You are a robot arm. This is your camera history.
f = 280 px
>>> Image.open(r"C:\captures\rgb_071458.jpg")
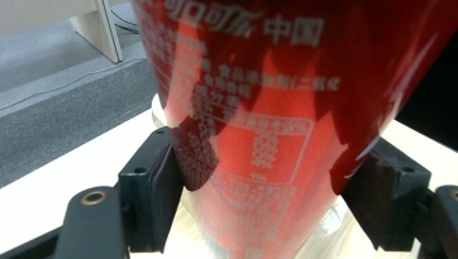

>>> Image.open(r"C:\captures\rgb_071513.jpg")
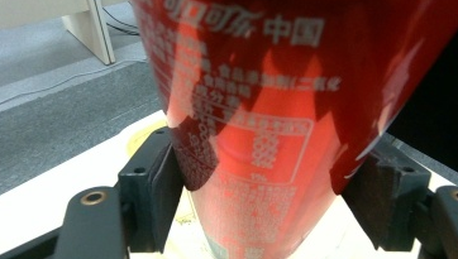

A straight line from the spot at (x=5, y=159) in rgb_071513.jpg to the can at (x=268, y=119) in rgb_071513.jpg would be 1389 mm long.
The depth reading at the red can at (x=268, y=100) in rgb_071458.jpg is 44 mm.
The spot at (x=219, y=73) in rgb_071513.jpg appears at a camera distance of 45 mm.
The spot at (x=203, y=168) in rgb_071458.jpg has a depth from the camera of 67 mm.
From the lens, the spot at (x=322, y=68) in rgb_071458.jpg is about 39 mm away.
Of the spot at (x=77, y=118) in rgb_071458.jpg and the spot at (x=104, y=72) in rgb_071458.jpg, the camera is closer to the spot at (x=77, y=118) in rgb_071458.jpg.
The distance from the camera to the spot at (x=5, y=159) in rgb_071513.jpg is 1111 mm.
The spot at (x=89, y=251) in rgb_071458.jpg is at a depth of 51 mm.
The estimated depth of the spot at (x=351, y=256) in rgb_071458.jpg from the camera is 305 mm.
